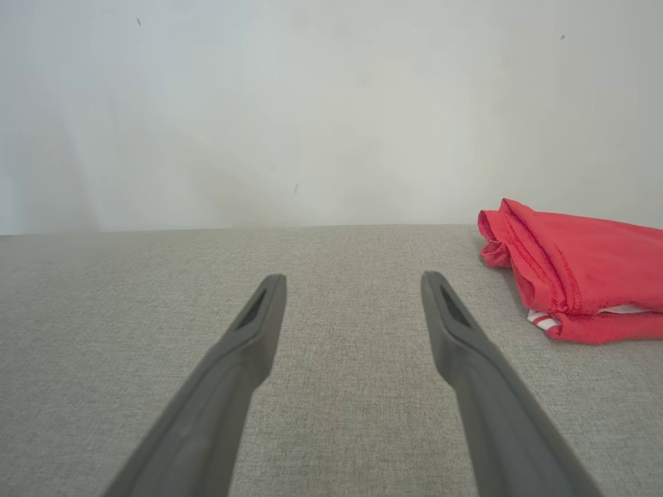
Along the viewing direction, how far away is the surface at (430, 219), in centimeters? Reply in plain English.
Around 55.7 centimetres.

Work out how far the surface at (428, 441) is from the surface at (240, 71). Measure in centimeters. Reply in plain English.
Best guess: 52.3 centimetres.

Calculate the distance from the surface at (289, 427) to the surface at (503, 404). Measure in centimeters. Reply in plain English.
Looks like 14.1 centimetres.

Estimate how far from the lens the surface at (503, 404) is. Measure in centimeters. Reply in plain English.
6.2 centimetres.

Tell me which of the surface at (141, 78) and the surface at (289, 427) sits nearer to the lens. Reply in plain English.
The surface at (289, 427), I think.

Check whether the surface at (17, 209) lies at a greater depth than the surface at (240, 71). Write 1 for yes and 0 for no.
1

